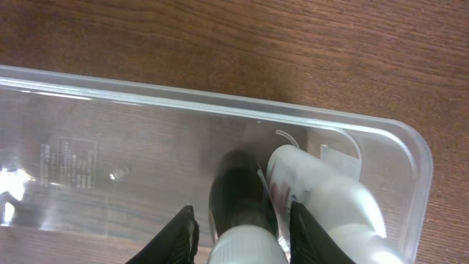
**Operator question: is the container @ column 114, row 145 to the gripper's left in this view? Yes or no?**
yes

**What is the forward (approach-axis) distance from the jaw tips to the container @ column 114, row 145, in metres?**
Looks like 0.094m.

